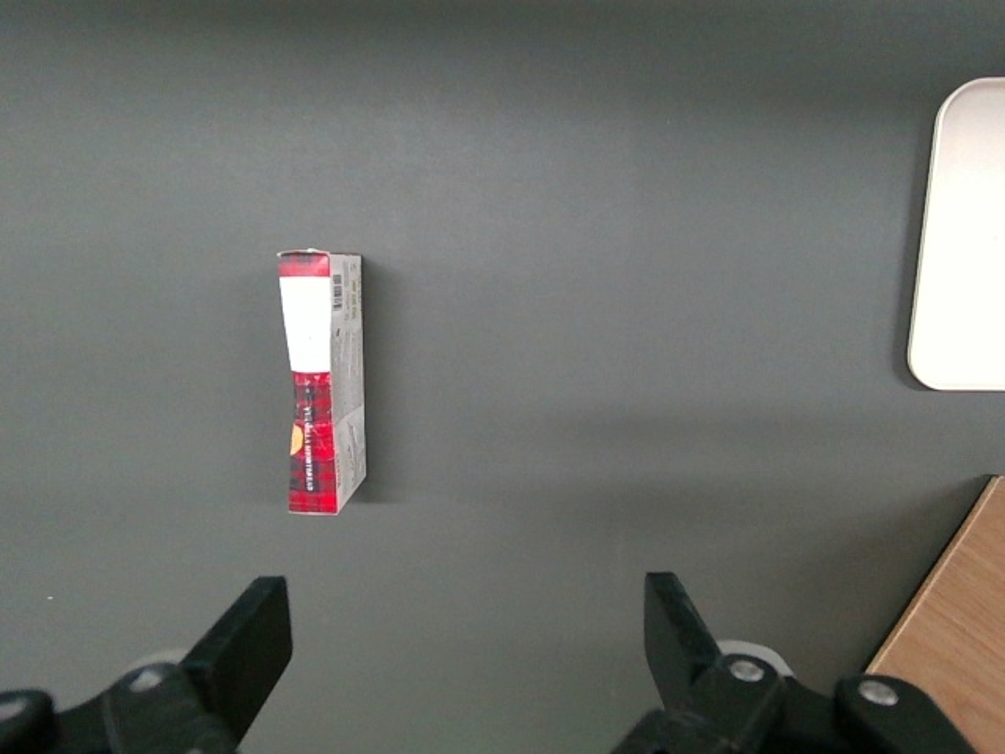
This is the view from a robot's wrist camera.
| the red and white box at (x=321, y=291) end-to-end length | 20.1 cm. |
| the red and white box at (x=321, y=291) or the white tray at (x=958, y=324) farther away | The white tray. |
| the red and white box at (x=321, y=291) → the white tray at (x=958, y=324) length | 54.7 cm. |
